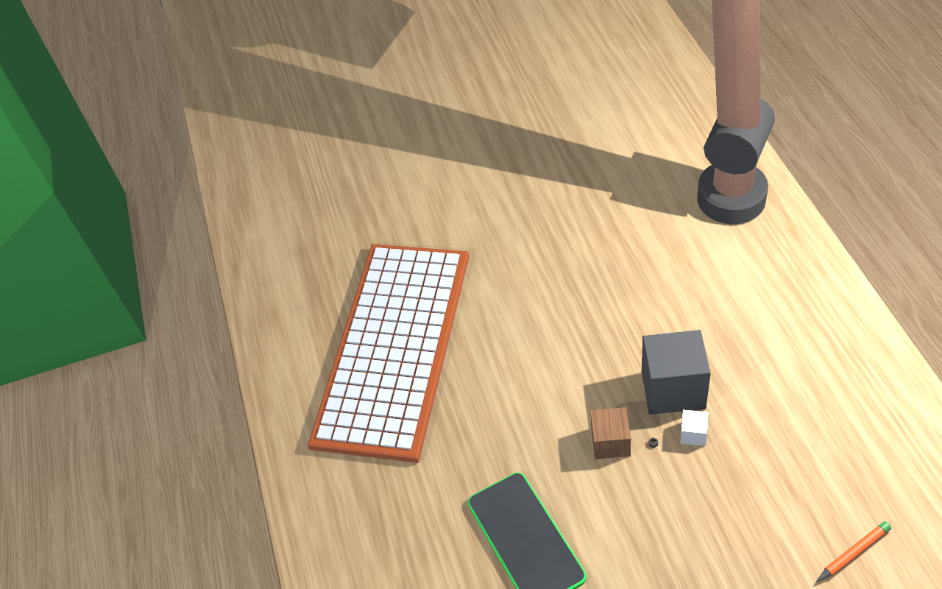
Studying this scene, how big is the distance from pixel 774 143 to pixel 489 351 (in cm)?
124.4

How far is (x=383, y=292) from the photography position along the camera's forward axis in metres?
1.309

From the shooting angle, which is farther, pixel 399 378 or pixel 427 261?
pixel 427 261

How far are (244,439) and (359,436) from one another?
32.49 inches

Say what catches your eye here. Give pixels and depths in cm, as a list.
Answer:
- block (675,372): 112.3 cm

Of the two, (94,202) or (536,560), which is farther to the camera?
(94,202)

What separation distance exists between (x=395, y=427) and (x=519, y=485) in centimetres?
15.8

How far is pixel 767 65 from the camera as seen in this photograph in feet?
7.889

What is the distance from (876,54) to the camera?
2.385 meters

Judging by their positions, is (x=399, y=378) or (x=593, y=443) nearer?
(x=593, y=443)

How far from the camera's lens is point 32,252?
1.852m

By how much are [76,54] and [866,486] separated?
2322 mm

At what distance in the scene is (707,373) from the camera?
3.671 ft

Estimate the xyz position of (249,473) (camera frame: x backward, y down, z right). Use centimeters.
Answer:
(-190.4, 32.6, -40.2)

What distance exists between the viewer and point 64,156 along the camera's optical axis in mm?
1919

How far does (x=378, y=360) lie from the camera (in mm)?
1247

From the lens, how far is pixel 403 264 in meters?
1.333

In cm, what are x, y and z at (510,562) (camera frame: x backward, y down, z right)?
(-108.4, 27.8, 4.1)
